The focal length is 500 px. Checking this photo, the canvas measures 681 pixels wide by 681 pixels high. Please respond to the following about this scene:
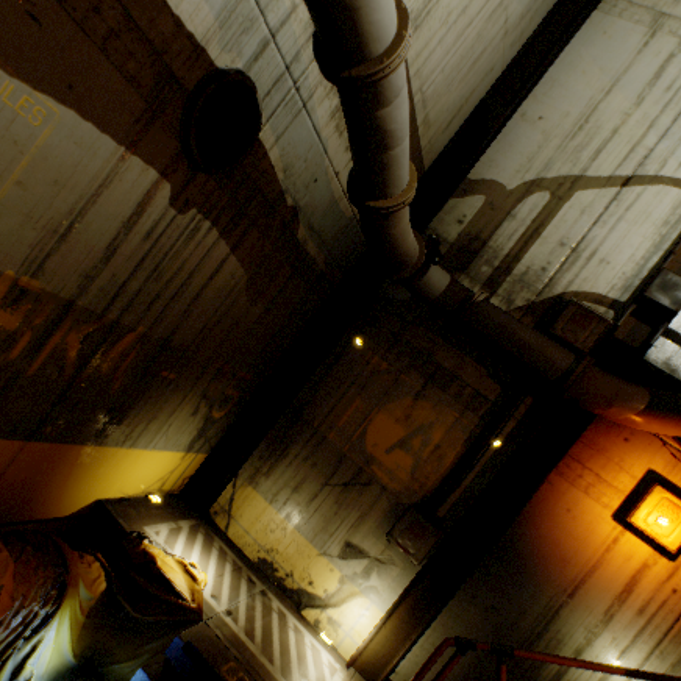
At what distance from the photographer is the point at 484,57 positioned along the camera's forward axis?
23.7 feet

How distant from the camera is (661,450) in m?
6.34

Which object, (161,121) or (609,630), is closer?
(161,121)

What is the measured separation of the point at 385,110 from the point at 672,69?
20.1 feet

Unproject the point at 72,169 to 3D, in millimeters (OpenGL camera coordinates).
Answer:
(-1828, 1153, -3365)

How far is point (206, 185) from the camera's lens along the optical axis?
442 cm

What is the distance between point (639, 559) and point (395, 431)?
328 centimetres

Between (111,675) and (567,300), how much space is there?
7081 millimetres

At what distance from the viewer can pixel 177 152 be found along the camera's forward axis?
157 inches

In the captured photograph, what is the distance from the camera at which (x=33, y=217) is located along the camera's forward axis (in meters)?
3.33

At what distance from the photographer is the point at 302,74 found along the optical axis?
15.1 feet

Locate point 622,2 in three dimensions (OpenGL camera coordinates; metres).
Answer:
(4.16, 4.99, -7.99)

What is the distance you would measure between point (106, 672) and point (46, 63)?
5369 mm

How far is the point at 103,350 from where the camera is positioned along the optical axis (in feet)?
14.9

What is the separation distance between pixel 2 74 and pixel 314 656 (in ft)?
21.5

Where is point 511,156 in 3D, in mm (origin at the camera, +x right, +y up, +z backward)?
(2531, 2715, -7807)

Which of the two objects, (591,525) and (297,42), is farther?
(591,525)

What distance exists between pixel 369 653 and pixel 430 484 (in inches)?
93.3

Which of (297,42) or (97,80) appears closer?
(97,80)

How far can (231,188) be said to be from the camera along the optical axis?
15.4 feet

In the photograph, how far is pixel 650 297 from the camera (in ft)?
21.7

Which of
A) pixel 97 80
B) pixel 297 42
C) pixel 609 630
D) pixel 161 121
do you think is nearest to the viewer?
pixel 97 80

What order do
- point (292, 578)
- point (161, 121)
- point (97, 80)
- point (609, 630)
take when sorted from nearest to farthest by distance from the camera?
point (97, 80) < point (161, 121) < point (609, 630) < point (292, 578)
